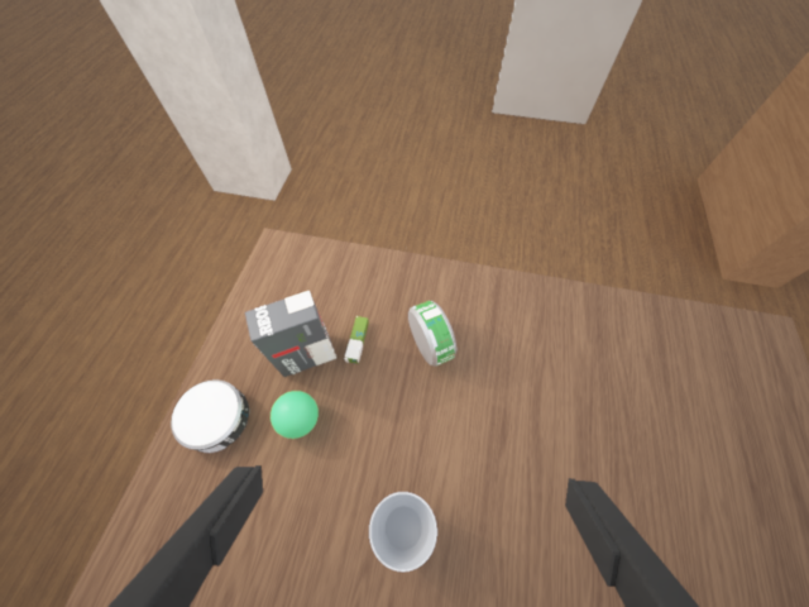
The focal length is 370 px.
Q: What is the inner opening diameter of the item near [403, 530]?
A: 6.4 centimetres
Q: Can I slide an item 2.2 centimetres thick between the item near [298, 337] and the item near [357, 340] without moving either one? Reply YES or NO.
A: NO
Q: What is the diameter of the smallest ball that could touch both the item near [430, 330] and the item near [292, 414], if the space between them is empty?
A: 15.6 centimetres
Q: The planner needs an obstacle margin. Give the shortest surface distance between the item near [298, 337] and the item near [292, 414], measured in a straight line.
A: 3.6 centimetres
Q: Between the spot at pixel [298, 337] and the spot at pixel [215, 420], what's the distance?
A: 14.9 centimetres
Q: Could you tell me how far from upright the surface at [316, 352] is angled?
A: 0 deg
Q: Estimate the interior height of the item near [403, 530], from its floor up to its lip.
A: 6.4 centimetres
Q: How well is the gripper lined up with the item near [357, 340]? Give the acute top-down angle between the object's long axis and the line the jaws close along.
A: 82 deg
